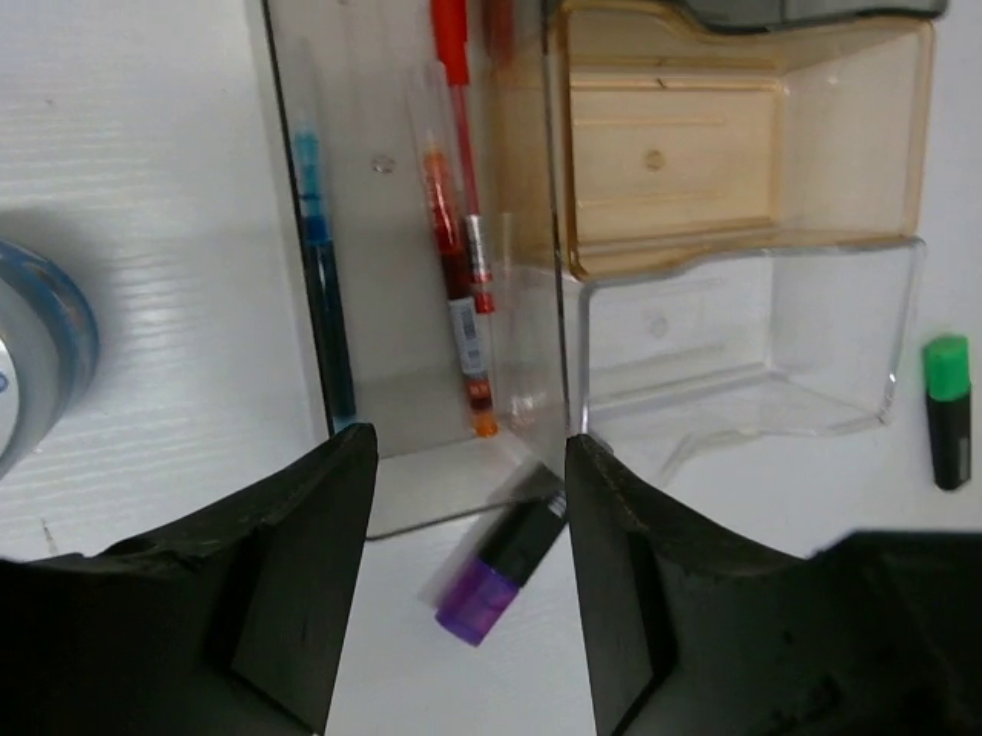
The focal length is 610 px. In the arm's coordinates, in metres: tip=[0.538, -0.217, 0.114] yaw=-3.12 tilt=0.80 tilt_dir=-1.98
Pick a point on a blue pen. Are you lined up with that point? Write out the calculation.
Blue pen: at (324, 276)
Spot straight below the gripper: (380, 378)
Offset right in the picture ≈ -0.021 m
Offset up in the picture ≈ 0.039 m
Picture right, in the arm's axes = (cos(yaw), sin(yaw)) = (cos(-3.12), sin(-3.12)) = (-1.000, -0.022)
Picture up, in the arm's axes = (-sin(yaw), cos(yaw)) = (0.022, -1.000)
Move = offset right × picture right + offset up × picture up = -0.021 × (-1.000, -0.022) + 0.039 × (0.022, -1.000) = (0.022, -0.039) m
Target = tip + move = (0.538, -0.217) + (0.022, -0.039) = (0.560, -0.256) m
Distance to move = √(0.022² + (-0.039)²) = 0.045 m
Lined up (within 0.02 m)? 0.045 ≥ 0.02, so no
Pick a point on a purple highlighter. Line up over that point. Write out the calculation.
Purple highlighter: at (499, 571)
Spot straight below the gripper: (380, 378)
Offset right in the picture ≈ 0.046 m
Offset up in the picture ≈ -0.084 m
Picture right, in the arm's axes = (cos(yaw), sin(yaw)) = (cos(-3.12), sin(-3.12)) = (-1.000, -0.022)
Picture up, in the arm's axes = (-sin(yaw), cos(yaw)) = (0.022, -1.000)
Move = offset right × picture right + offset up × picture up = 0.046 × (-1.000, -0.022) + (-0.084) × (0.022, -1.000) = (-0.048, 0.083) m
Target = tip + move = (0.538, -0.217) + (-0.048, 0.083) = (0.490, -0.134) m
Distance to move = √((-0.048)² + 0.083²) = 0.096 m
Lined up before moving (within 0.02 m)? 0.096 ≥ 0.02, so no
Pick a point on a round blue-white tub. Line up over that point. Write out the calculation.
Round blue-white tub: at (31, 361)
Spot straight below the gripper: (380, 378)
Offset right in the picture ≈ -0.095 m
Offset up in the picture ≈ 0.021 m
Picture right, in the arm's axes = (cos(yaw), sin(yaw)) = (cos(-3.12), sin(-3.12)) = (-1.000, -0.022)
Picture up, in the arm's axes = (-sin(yaw), cos(yaw)) = (0.022, -1.000)
Move = offset right × picture right + offset up × picture up = -0.095 × (-1.000, -0.022) + 0.021 × (0.022, -1.000) = (0.095, -0.019) m
Target = tip + move = (0.538, -0.217) + (0.095, -0.019) = (0.633, -0.236) m
Distance to move = √(0.095² + (-0.019)²) = 0.097 m
Lined up before moving (within 0.02 m)? 0.097 ≥ 0.02, so no
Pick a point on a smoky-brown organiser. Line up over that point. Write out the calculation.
Smoky-brown organiser: at (737, 169)
Spot straight below the gripper: (380, 378)
Offset right in the picture ≈ 0.168 m
Offset up in the picture ≈ 0.089 m
Picture right, in the arm's axes = (cos(yaw), sin(yaw)) = (cos(-3.12), sin(-3.12)) = (-1.000, -0.022)
Picture up, in the arm's axes = (-sin(yaw), cos(yaw)) = (0.022, -1.000)
Move = offset right × picture right + offset up × picture up = 0.168 × (-1.000, -0.022) + 0.089 × (0.022, -1.000) = (-0.166, -0.093) m
Target = tip + move = (0.538, -0.217) + (-0.166, -0.093) = (0.372, -0.310) m
Distance to move = √((-0.166)² + (-0.093)²) = 0.190 m
Lined up before moving (within 0.02 m)? 0.190 ≥ 0.02, so no
